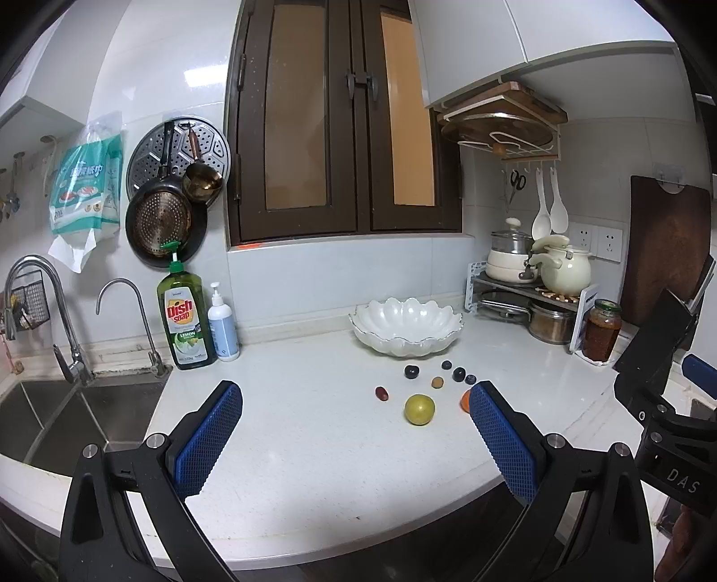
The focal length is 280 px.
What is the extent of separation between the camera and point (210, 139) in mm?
519

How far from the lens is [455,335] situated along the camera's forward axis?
0.587 metres

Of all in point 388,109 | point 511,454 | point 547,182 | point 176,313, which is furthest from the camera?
point 388,109

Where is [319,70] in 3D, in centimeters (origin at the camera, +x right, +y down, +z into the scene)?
(-11.3, -71.8, 61.6)

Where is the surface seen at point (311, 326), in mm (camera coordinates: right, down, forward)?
(-122, 62, 750)

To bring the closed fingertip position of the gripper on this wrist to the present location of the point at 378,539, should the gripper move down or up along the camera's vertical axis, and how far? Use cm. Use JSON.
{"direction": "down", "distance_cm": 23.2}

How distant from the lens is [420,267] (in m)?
0.834

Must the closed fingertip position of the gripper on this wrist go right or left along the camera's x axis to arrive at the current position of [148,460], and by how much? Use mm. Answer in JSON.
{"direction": "left", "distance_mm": 62}

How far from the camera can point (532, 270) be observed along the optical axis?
2.257ft

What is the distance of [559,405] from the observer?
0.387 m

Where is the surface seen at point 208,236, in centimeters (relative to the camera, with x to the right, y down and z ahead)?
(-36.7, -16.8, 60.0)

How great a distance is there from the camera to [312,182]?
28.84 inches

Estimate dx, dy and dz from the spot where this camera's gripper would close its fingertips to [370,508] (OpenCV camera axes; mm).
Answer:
(17, 208, 130)

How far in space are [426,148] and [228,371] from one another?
90.4 cm

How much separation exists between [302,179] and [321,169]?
66mm

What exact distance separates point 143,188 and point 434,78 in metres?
0.848

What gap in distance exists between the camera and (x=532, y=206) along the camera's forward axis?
68.0 cm

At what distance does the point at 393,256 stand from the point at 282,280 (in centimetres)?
32.2

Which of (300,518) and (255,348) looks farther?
(255,348)

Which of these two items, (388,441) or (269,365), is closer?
(388,441)

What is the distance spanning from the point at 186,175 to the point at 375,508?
26.71 inches

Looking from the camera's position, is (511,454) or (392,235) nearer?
(511,454)

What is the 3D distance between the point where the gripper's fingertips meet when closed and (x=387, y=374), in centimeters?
44.4

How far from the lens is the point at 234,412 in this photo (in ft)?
0.327

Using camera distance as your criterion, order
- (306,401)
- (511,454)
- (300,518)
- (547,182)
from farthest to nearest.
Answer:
(547,182), (306,401), (300,518), (511,454)

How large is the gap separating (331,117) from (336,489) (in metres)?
0.869

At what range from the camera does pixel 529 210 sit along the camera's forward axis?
69.5cm
